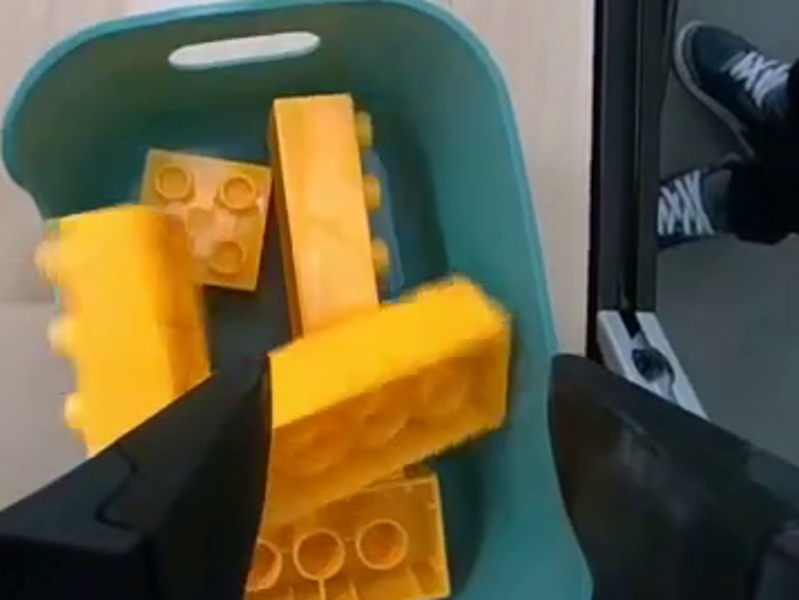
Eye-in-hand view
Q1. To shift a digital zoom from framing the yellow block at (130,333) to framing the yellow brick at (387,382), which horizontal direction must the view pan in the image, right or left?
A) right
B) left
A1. A

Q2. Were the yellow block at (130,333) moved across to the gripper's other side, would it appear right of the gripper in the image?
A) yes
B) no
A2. A

